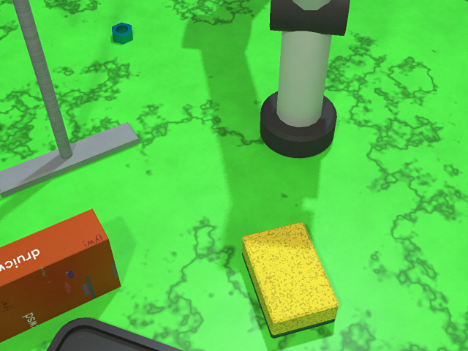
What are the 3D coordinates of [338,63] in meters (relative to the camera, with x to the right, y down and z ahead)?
(0.133, -0.142, 0.848)

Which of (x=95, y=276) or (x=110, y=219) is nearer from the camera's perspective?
(x=95, y=276)

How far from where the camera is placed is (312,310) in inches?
23.20

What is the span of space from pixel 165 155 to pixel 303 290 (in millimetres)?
240

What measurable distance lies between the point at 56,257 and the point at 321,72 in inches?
12.44

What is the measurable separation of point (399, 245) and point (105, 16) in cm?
50.9

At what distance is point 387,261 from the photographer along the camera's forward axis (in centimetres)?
66.0

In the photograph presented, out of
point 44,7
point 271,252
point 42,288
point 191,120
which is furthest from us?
point 44,7

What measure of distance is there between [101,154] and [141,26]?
238 millimetres

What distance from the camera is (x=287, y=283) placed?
607mm

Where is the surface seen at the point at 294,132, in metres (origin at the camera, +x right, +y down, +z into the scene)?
(0.066, -0.047, 0.724)

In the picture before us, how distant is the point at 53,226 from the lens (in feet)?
1.926

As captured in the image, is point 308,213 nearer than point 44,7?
Yes

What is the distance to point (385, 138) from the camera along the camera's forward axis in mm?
765

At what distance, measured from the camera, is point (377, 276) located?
64.9cm

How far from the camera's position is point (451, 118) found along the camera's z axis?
2.579 ft

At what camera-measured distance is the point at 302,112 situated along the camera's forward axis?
0.712m
